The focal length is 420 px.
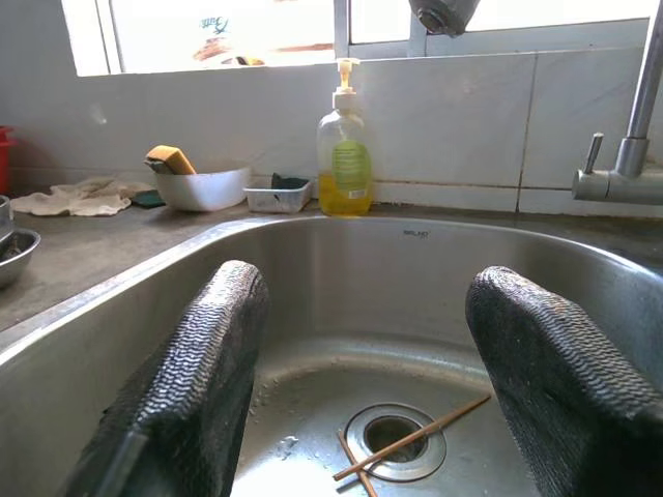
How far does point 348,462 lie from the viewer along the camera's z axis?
0.412 metres

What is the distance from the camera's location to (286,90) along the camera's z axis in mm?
562

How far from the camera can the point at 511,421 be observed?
0.271 ft

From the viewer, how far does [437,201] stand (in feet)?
1.779

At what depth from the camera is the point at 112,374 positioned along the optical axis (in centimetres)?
31.8

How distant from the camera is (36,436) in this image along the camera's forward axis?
257mm

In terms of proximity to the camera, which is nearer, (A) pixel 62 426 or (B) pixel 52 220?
(A) pixel 62 426

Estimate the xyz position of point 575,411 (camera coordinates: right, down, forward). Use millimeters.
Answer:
(36, 25, 62)

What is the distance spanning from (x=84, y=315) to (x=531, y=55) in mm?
504

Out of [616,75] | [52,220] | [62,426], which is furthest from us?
[52,220]

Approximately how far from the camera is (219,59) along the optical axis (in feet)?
2.372

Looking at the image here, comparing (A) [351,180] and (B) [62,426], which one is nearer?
(B) [62,426]

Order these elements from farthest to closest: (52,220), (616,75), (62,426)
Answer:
(52,220), (616,75), (62,426)

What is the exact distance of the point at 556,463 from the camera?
6.8cm

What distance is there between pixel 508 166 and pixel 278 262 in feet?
0.982

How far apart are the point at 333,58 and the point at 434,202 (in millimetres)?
268

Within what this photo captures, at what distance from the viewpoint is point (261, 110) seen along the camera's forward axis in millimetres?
582

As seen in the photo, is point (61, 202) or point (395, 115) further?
point (61, 202)

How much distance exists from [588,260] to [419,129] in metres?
0.242

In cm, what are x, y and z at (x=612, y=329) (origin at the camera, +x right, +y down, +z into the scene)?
(25.1, 7.7, 37.4)

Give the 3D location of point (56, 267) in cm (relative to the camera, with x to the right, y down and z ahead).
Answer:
(-24.7, 2.1, 37.7)

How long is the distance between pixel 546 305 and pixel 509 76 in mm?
480

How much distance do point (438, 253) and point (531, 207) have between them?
12.9 centimetres
